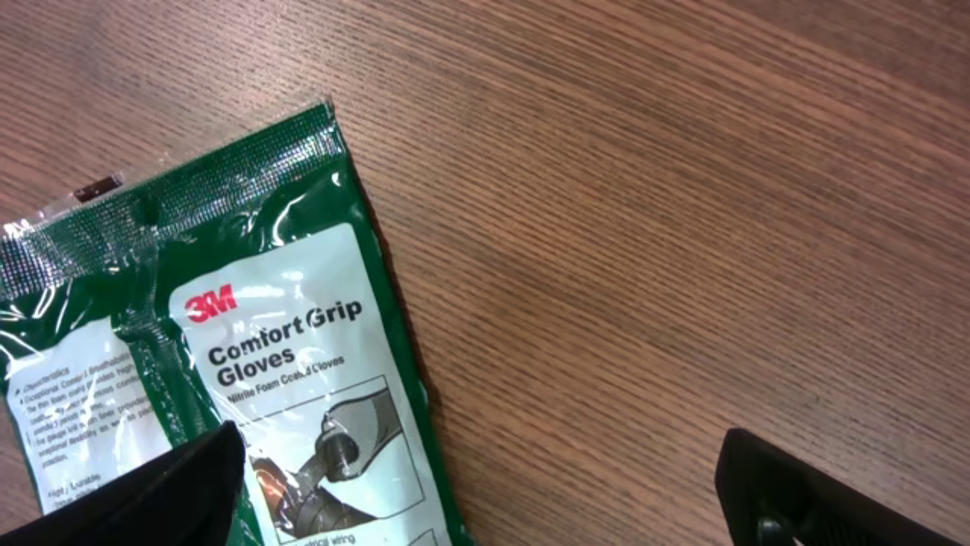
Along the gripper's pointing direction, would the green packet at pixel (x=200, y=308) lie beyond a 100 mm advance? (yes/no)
No.
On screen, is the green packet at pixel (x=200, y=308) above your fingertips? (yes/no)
Yes.
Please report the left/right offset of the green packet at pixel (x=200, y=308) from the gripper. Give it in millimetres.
left 86
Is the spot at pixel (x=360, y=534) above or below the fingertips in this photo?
Below.
